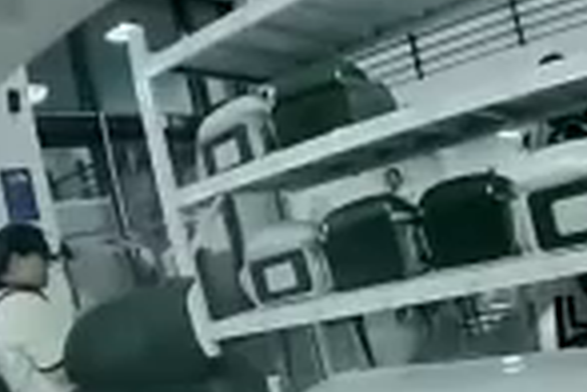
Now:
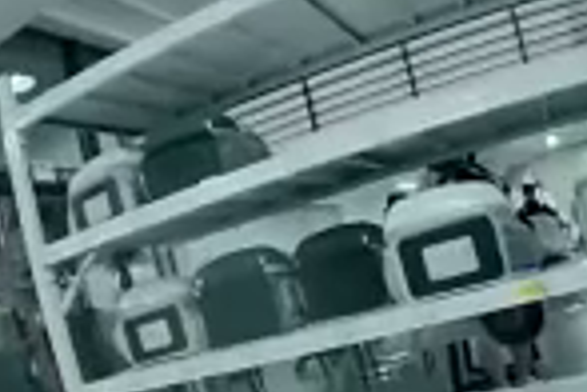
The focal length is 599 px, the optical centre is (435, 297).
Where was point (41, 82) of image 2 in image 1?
[157, 34]
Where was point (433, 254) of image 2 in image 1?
[563, 207]
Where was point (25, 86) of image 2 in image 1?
[141, 38]
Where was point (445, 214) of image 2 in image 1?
[575, 168]
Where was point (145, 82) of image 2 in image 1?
[274, 31]
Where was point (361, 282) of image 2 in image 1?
[485, 232]
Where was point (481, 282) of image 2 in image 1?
out of view
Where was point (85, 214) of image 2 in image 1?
[215, 159]
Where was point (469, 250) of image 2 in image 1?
out of view
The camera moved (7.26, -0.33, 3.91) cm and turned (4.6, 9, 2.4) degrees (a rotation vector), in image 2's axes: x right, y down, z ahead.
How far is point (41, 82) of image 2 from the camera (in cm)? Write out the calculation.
Same point in image 1: (157, 34)
Lens distortion: too large to triangulate
Depth ≈ 554.4 cm
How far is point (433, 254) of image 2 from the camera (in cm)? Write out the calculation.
Same point in image 1: (563, 207)
Lens distortion: small
Without the rotation = (563, 207) rotated by (-4.6, -9, -2.4) degrees = (464, 254)
Parallax in x = 464 - 433 = 31 px
Pixels from centre = 464 - 435 = 29 px
Depth = (focal length · move right - pixels from centre · move ahead) / parallax = (599 · 7.26 - 29 · 3.91) / 31 = (4348.74 - 113.39) / 31 = 4235.35 / 31 = 136.6 cm
